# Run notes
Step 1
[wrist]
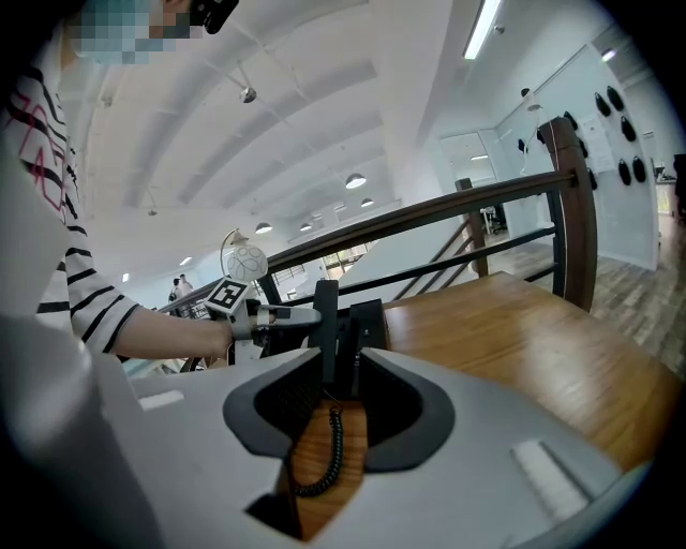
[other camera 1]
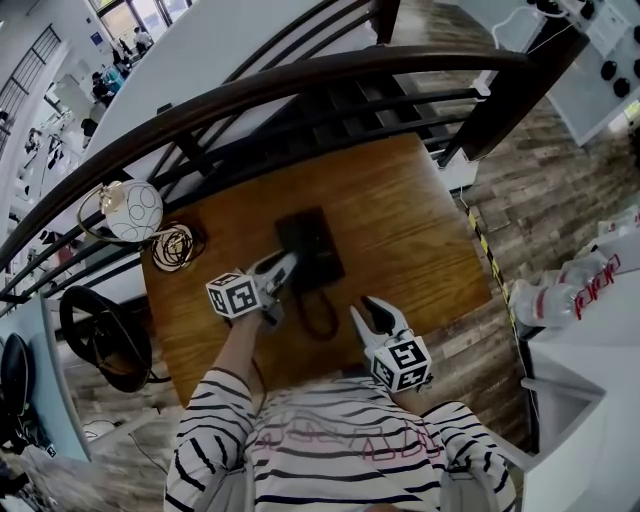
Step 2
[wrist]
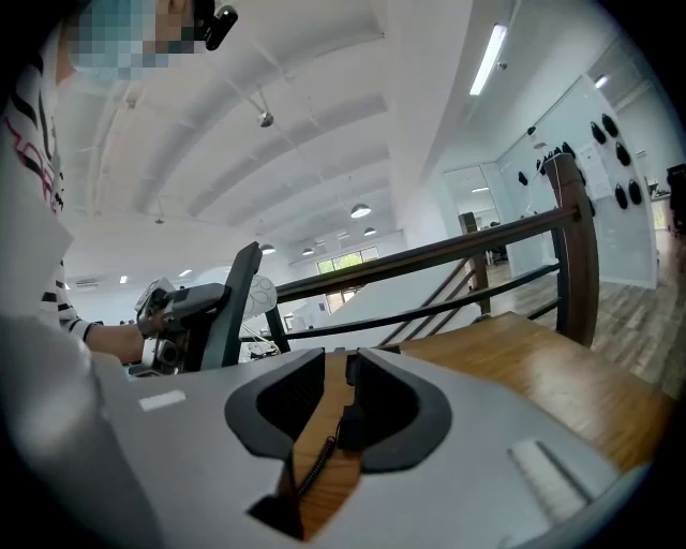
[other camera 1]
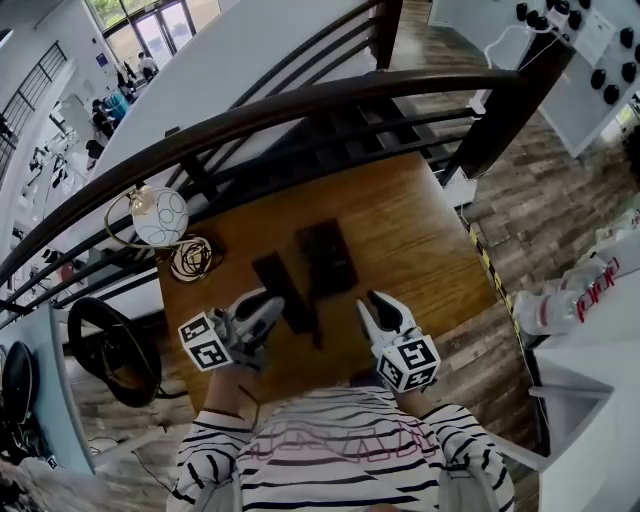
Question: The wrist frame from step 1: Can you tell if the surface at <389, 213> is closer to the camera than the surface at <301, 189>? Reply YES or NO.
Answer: YES

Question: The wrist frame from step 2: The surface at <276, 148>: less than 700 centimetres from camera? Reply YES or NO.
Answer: YES

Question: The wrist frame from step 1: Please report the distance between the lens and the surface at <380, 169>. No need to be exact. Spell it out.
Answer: five hundred twenty-nine centimetres

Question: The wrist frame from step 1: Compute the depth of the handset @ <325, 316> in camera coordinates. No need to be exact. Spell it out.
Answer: twenty-seven centimetres

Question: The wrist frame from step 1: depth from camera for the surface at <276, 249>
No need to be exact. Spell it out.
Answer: six hundred seventy-eight centimetres

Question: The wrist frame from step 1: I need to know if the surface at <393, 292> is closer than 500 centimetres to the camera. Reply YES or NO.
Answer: YES

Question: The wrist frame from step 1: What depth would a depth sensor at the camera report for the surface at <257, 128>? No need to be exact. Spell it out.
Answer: two hundred fifty-six centimetres

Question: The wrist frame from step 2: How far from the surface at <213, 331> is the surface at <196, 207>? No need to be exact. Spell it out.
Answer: five hundred eighty-four centimetres

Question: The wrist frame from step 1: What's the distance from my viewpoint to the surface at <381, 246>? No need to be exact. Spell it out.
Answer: two hundred seven centimetres

